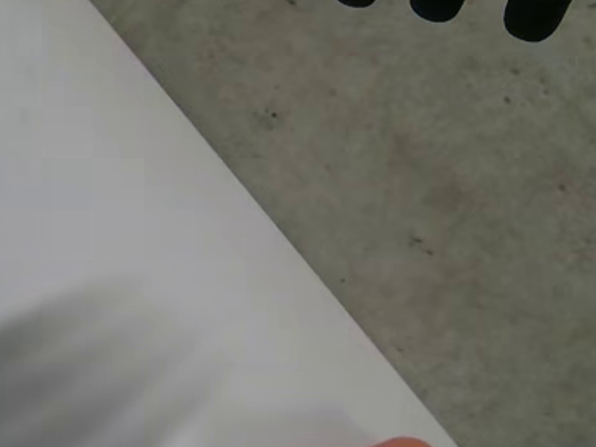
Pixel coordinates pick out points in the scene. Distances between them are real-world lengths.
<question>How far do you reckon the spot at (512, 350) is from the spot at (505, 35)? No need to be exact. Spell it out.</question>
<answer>Three hundred thirteen millimetres.</answer>
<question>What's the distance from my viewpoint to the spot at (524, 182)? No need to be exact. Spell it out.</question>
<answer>Six hundred thirty-seven millimetres.</answer>
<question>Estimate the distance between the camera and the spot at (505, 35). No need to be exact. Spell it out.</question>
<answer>Six hundred twenty-three millimetres.</answer>
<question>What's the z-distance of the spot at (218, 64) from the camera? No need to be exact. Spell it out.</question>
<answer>Six hundred ninety-three millimetres.</answer>
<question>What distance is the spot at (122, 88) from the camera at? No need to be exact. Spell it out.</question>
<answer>Five hundred ninety-seven millimetres.</answer>
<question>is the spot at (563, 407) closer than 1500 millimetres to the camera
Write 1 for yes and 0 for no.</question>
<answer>1</answer>
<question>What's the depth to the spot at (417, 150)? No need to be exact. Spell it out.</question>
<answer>Six hundred fifty-seven millimetres.</answer>
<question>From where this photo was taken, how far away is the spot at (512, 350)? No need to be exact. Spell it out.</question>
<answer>Six hundred sixty-four millimetres.</answer>
